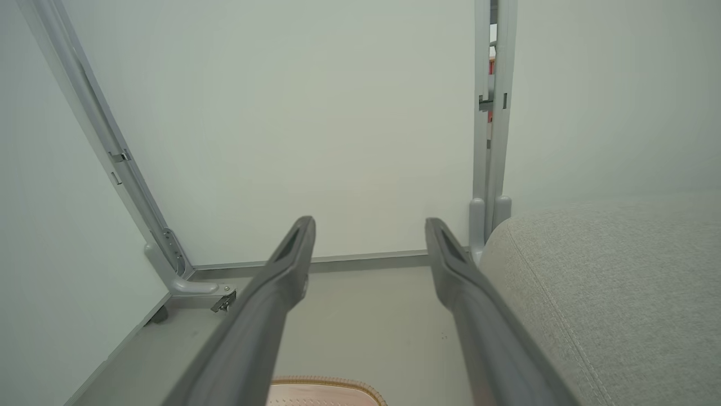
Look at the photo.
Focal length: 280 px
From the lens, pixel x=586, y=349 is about 25 cm away.
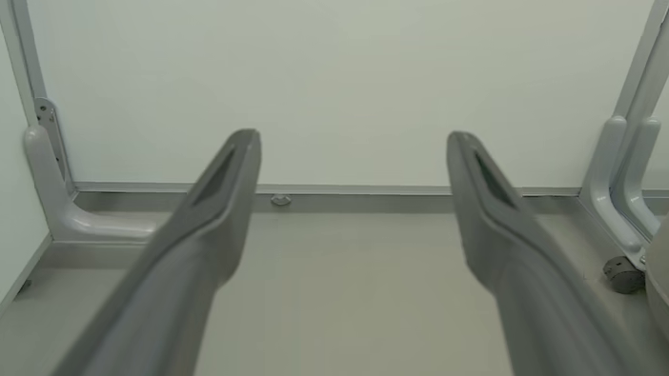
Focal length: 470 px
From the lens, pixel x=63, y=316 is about 68 cm away.
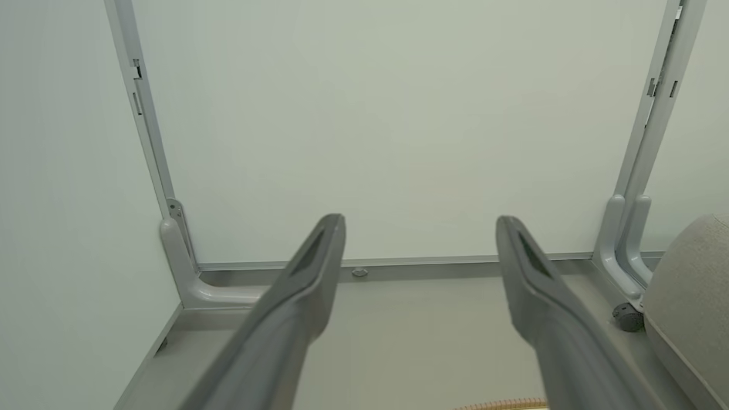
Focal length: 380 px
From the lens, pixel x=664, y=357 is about 58 cm away.
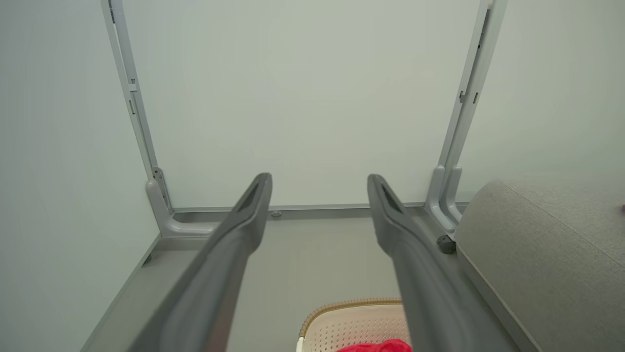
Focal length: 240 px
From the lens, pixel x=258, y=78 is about 66 cm away.
